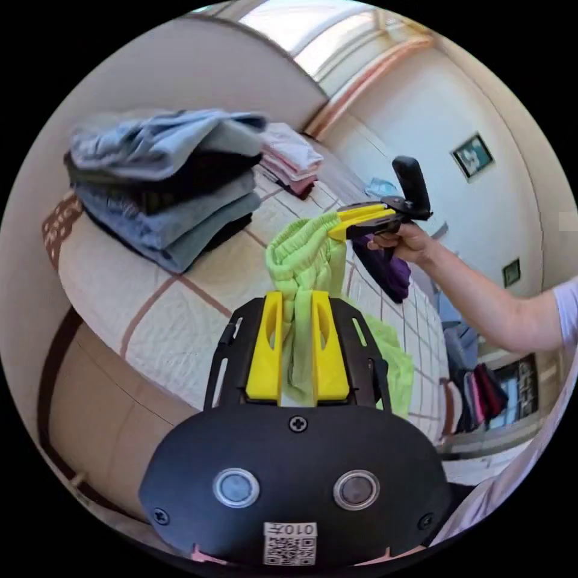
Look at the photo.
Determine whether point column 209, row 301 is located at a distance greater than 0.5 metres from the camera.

Nope

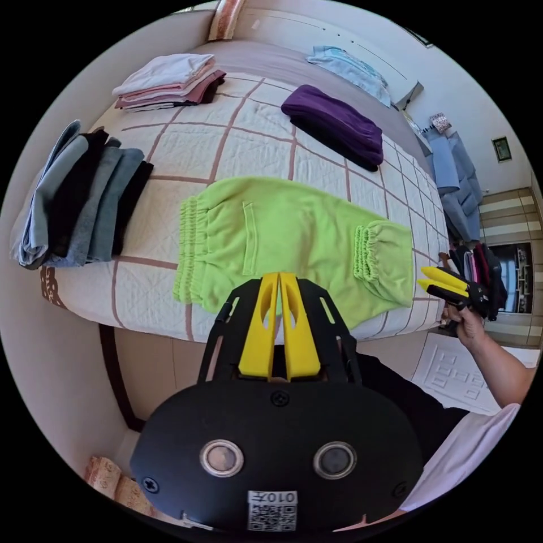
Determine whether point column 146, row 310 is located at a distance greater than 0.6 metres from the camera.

Nope

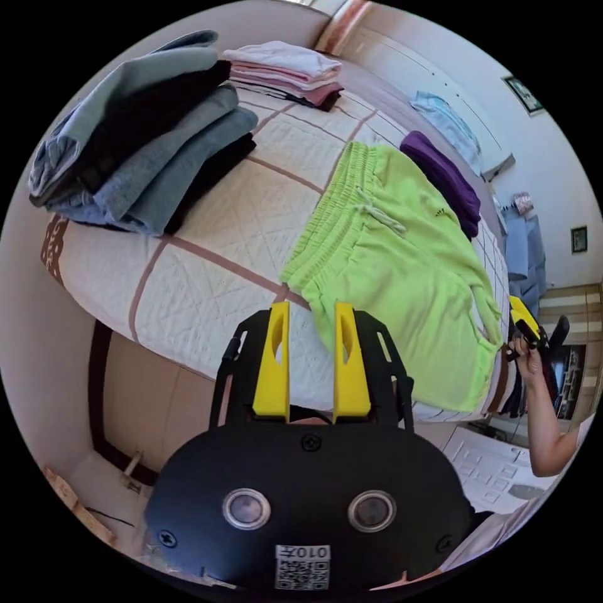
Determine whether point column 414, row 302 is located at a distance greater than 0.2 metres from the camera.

Yep

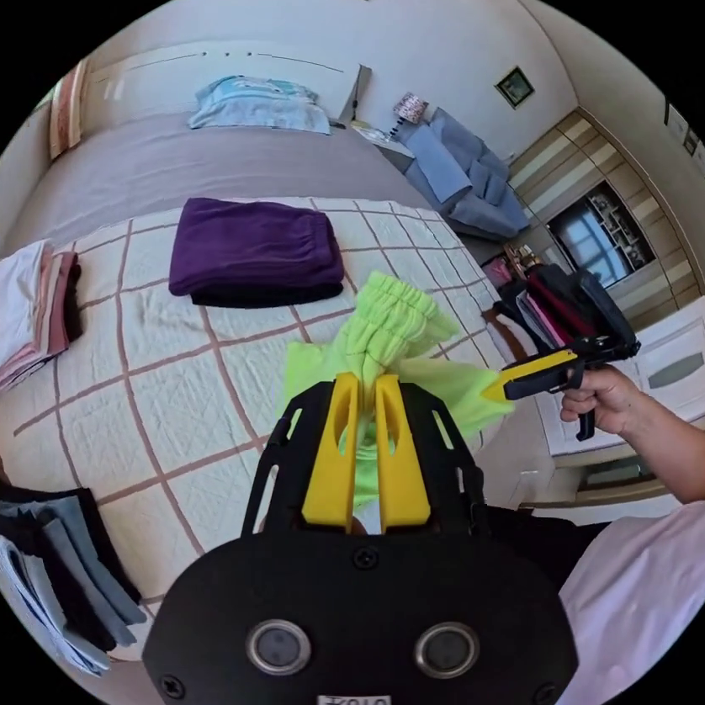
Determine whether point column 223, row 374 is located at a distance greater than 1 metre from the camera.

Nope

